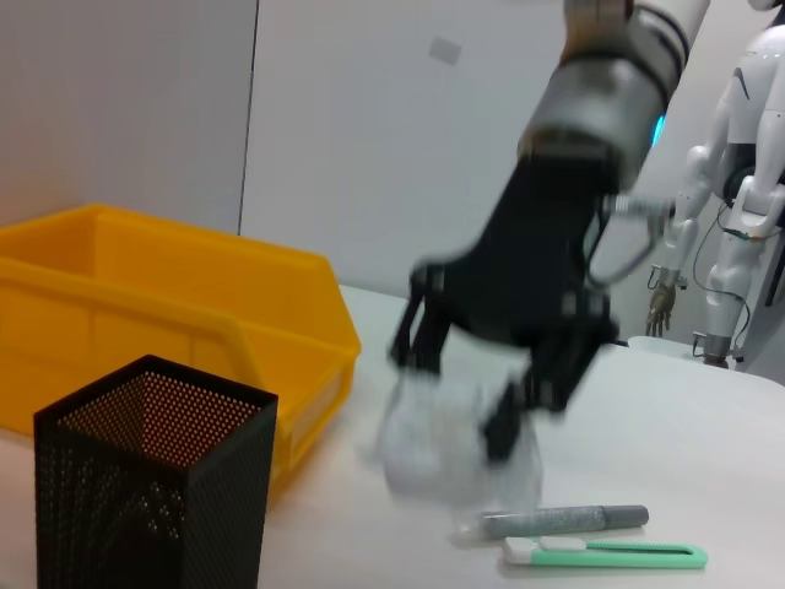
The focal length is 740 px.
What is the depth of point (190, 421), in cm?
35.6
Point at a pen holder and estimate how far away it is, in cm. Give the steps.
Pixel: (153, 491)
Edge pixels: (34, 472), (270, 472)
Size in the image = 270 - 34 = 236 px
True size ≈ 9.7 cm
Depth = focal length · true size / size in the image = 740 · 9.7 / 236 = 30.4 cm
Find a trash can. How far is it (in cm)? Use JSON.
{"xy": [146, 308], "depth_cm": 40.3}
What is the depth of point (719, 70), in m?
2.073
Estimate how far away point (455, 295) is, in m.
0.350
